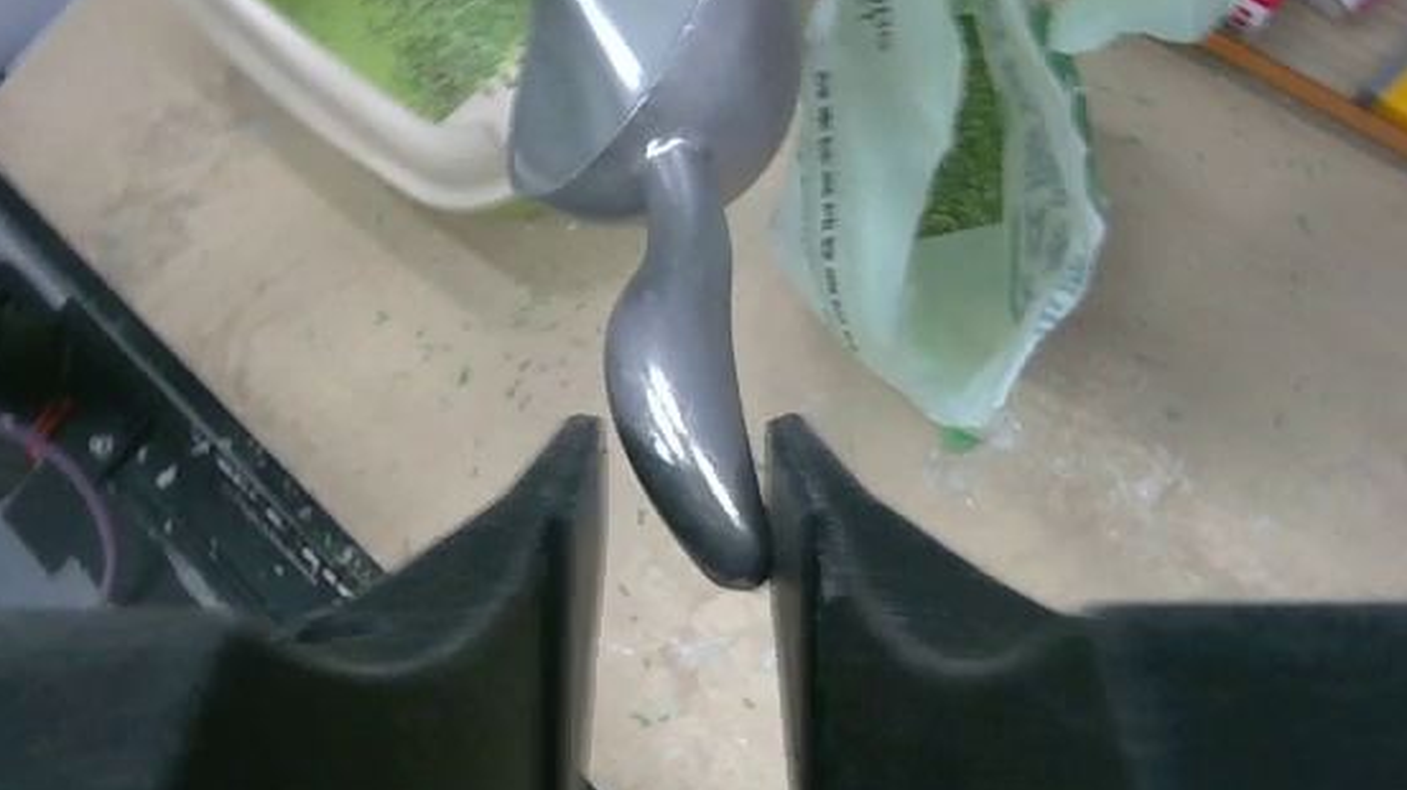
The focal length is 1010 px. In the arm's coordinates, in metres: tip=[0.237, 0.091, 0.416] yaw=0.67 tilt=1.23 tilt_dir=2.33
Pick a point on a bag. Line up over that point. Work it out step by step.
Bag: pixel (895, 271)
Going straight down, the gripper lands at: (687, 430)
Offset right in the image ~ 0.026 m
Offset up in the image ~ 0.098 m
Image right, in the arm's axes = (cos(yaw), sin(yaw)) = (cos(0.67), sin(0.67)) = (0.784, 0.621)
Image up, in the arm's axes = (-sin(yaw), cos(yaw)) = (-0.621, 0.784)
Move = offset right * image right + offset up * image up = 0.026 * (0.784, 0.621) + 0.098 * (-0.621, 0.784) = (-0.040, 0.093) m
New position = tip + move = (0.237, 0.091) + (-0.040, 0.093) = (0.197, 0.184) m
Length of the move = sqrt((-0.040)**2 + 0.093**2) = 0.101 m
Lined up to begin with (within 0.02 m)? 0.101 >= 0.02, so no
